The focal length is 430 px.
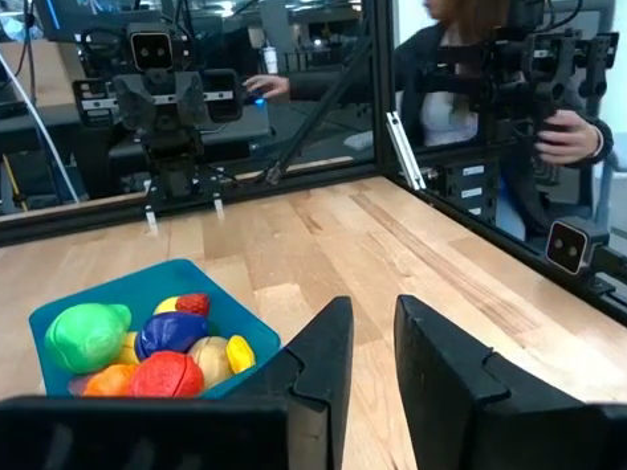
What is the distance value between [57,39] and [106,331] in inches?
30.59

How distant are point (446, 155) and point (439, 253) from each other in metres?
0.381

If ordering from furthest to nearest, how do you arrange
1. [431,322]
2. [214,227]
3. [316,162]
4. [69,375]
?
[316,162]
[214,227]
[69,375]
[431,322]

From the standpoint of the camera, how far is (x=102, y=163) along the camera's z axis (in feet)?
3.240

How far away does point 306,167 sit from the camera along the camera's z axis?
0.813m

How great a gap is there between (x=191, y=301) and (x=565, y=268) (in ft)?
1.112

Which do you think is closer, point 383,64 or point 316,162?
point 383,64

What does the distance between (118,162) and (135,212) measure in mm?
332

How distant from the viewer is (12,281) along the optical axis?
551 mm

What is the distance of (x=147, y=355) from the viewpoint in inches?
11.43

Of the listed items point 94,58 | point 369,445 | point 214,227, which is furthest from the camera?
point 214,227

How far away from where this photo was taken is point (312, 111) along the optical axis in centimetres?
71.5

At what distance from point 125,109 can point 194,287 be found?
0.255 metres

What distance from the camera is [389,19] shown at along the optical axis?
2.256 ft

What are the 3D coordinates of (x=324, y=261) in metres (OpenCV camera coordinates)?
(0.013, 0.031, 0.498)

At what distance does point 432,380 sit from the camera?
0.072m

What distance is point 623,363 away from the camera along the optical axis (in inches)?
11.54

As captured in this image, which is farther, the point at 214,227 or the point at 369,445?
the point at 214,227

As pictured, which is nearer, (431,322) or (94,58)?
(431,322)

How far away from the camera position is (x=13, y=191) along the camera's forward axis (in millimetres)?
2344

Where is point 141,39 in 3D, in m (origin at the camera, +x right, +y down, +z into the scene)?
(-0.200, -0.229, 0.511)

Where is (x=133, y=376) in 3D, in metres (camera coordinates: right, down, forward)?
(-0.109, 0.086, 0.263)

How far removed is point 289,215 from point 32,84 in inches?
30.28
